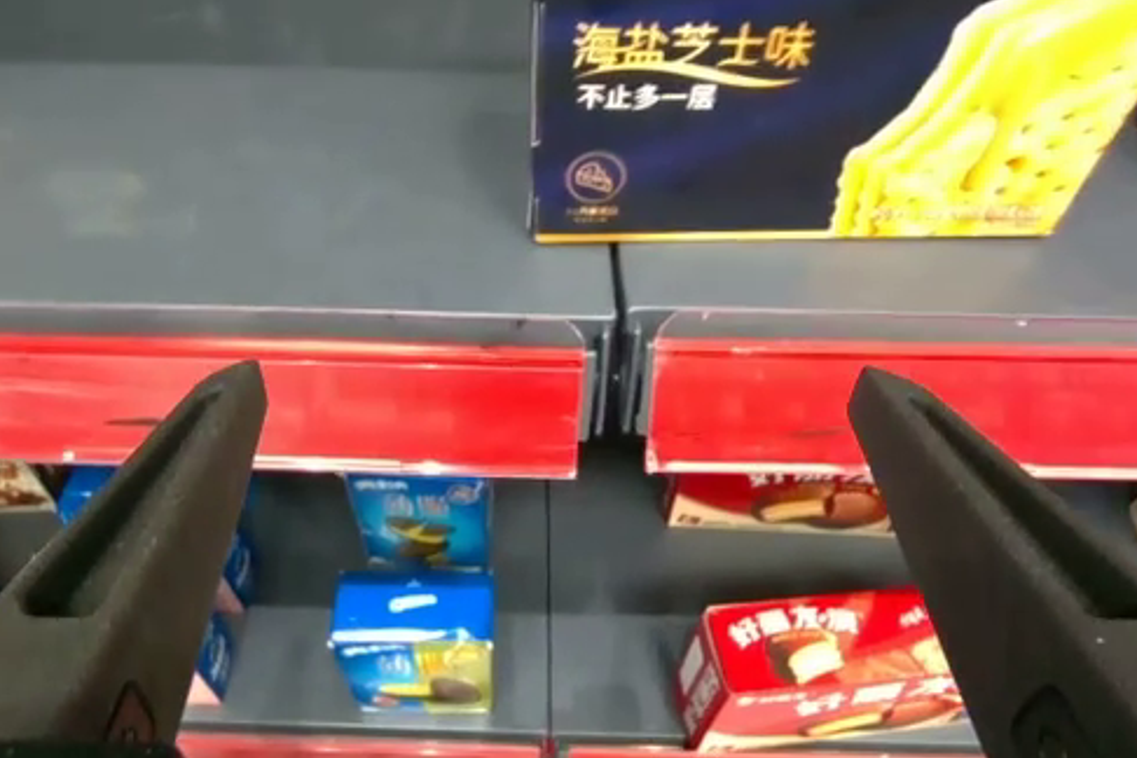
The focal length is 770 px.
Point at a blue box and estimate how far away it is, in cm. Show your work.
Location: (410, 625)
Endpoints: (331, 642), (492, 642)
Size in pixels = 492 - 331 = 161 px
Physical size ≈ 9.5 cm
Distance = focal length · physical size / size in pixels = 770 · 9.5 / 161 = 45.4 cm
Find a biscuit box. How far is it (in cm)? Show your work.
Location: (780, 115)
Endpoints: (534, 116), (1124, 116)
Size in pixels = 1124 - 534 = 590 px
Physical size ≈ 15.6 cm
Distance = focal length · physical size / size in pixels = 770 · 15.6 / 590 = 20.4 cm
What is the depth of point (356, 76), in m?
0.304
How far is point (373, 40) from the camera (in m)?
0.319
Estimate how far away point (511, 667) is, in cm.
56.9
